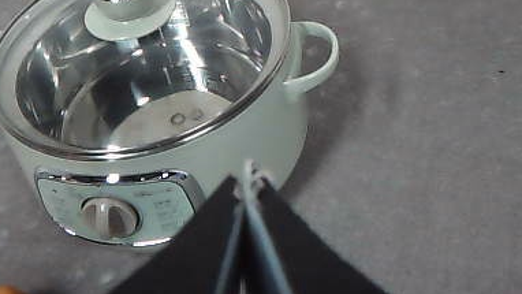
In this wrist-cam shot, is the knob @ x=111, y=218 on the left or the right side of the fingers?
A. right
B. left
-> B
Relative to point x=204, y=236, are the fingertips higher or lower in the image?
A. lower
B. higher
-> B
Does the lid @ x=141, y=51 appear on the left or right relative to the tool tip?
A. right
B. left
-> B
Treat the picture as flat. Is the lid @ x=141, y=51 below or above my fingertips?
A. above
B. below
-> A
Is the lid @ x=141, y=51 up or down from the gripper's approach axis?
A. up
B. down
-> B
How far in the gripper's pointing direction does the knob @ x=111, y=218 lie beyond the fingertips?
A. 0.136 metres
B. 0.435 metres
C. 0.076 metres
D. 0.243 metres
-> D
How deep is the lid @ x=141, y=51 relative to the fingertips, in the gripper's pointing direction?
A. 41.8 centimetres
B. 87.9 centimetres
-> A
